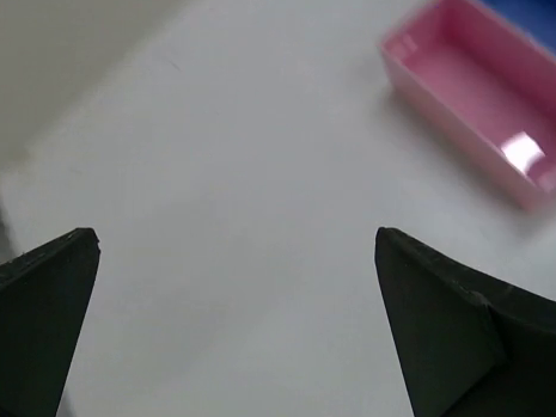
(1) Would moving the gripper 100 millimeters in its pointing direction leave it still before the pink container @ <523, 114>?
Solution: yes
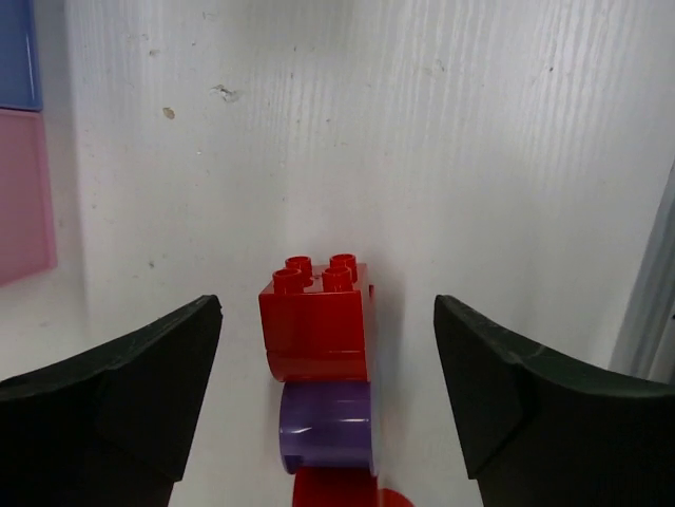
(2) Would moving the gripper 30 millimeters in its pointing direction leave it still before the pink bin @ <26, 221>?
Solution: yes
